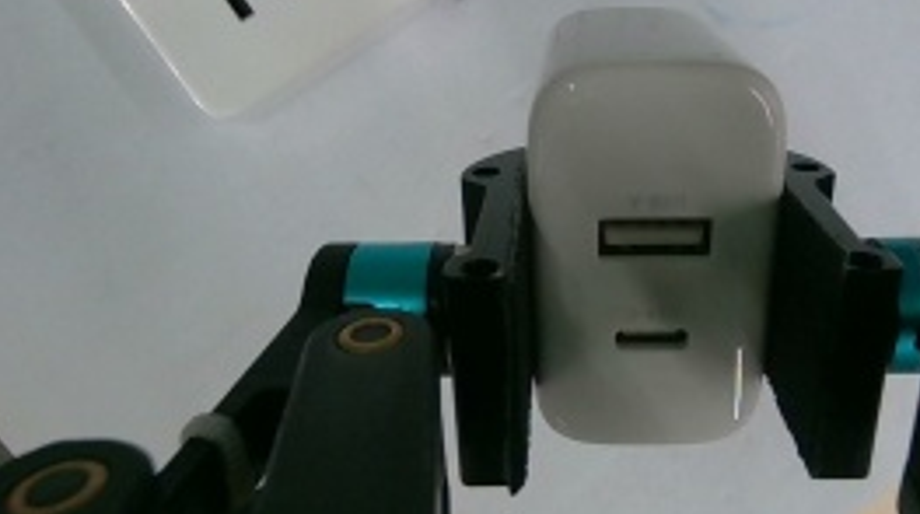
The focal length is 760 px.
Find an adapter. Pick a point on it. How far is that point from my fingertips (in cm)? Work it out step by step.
Where the fingertips would meet: pixel (625, 256), depth ≈ 11.2 cm
Adapter: pixel (655, 117), depth ≈ 9.4 cm
Forward = object depth − fingertip depth = 9.4 − 11.2 = -1.8 cm
Right of the fingertips ≈ 0.2 cm
Down from the fingertips ≈ -1.8 cm
Total distance = √(forward² + right² + down²) = √((-1.8)² + 0.2² + (-1.8)²) = 2.6 cm
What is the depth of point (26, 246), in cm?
26.3
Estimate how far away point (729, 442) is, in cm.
31.3
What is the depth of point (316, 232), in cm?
27.8
